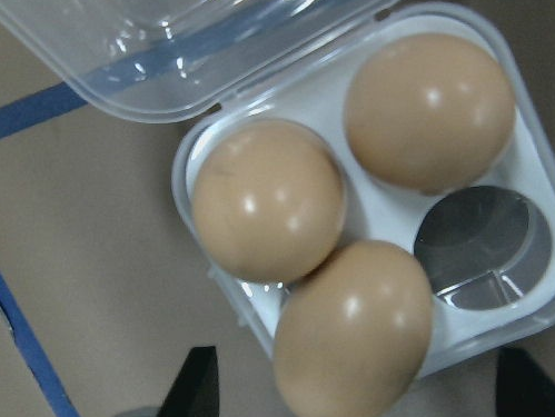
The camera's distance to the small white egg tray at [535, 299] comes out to 0.154 m.
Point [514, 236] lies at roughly 0.176 m from the camera.
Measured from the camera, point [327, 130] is 0.144 m away.
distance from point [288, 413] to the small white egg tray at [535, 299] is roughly 0.107 m
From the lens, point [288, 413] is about 0.209 m away.
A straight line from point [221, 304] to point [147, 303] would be 0.029 m long.
